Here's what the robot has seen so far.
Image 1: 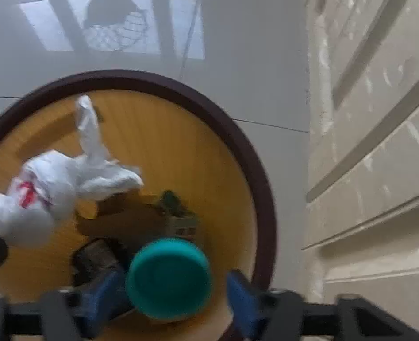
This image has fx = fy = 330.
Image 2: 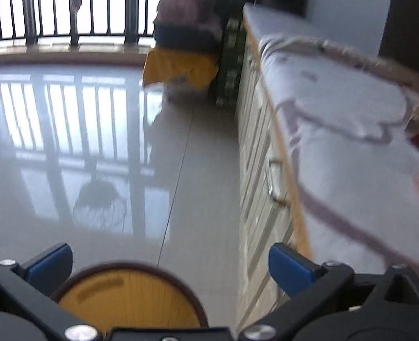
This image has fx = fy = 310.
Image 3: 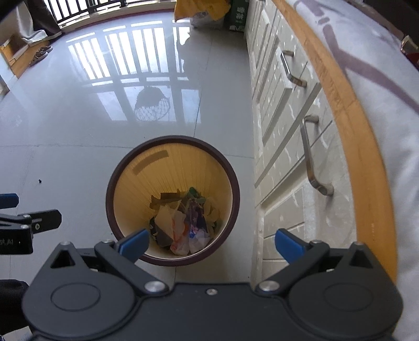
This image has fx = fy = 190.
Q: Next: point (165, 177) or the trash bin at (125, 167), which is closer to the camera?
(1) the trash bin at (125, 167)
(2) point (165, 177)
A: (1)
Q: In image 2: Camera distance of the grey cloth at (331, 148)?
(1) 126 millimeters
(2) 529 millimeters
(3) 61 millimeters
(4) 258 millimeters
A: (4)
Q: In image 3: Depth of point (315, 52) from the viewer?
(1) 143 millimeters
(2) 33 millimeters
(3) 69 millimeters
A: (1)
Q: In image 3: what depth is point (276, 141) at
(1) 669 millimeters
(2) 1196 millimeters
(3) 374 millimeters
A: (3)
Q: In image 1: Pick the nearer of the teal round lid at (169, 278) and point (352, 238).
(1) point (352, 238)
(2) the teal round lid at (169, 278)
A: (2)
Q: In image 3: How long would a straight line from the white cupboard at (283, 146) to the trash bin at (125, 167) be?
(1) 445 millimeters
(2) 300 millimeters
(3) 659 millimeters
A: (2)
